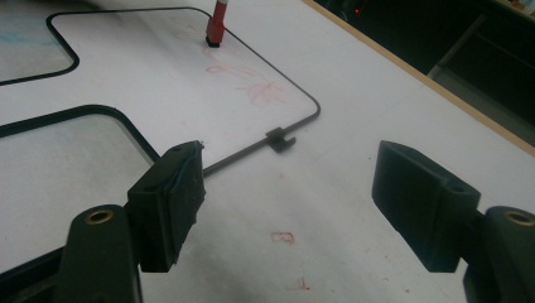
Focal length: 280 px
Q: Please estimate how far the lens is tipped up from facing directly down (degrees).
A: About 46 deg.
